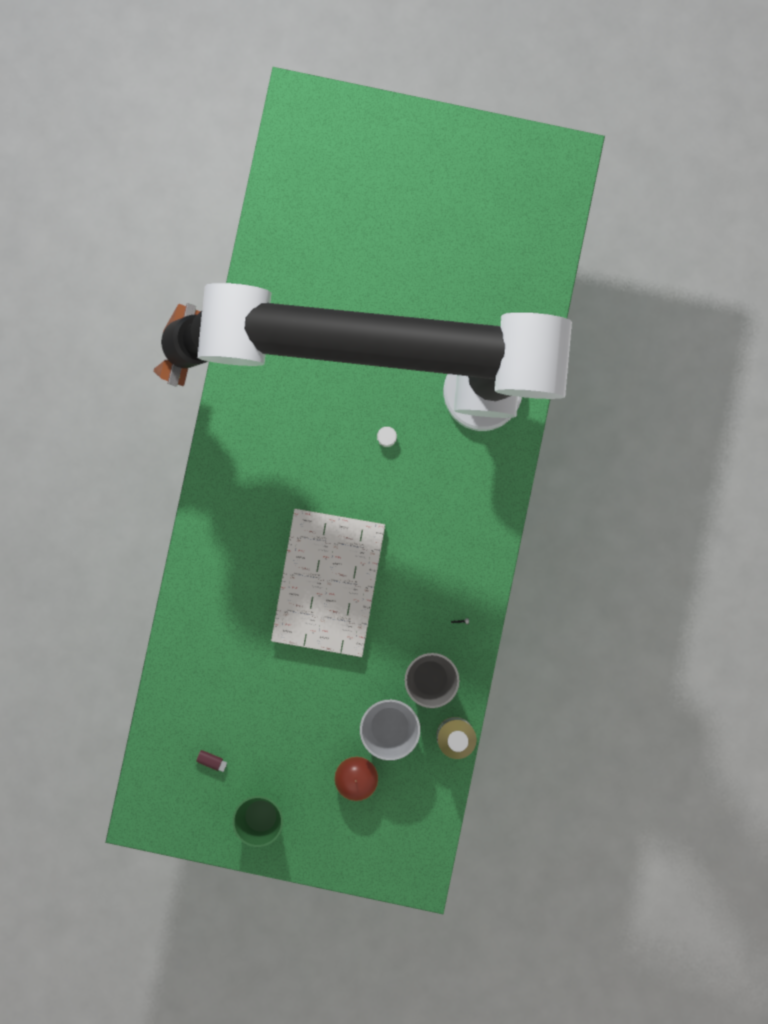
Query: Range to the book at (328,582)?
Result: Somewhere near 3.1m.
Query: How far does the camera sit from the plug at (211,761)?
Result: Estimated at 3.1m.
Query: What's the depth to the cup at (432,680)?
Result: That's 3.2m.
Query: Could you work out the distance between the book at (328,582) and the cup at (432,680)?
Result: Best guess: 0.2m.
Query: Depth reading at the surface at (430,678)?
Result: Close to 3.2m.
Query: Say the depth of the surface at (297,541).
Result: It's about 3.1m away.
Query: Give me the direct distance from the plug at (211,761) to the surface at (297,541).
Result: They're about 0.4m apart.
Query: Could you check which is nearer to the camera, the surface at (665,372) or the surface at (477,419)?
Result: The surface at (477,419) is closer to the camera.
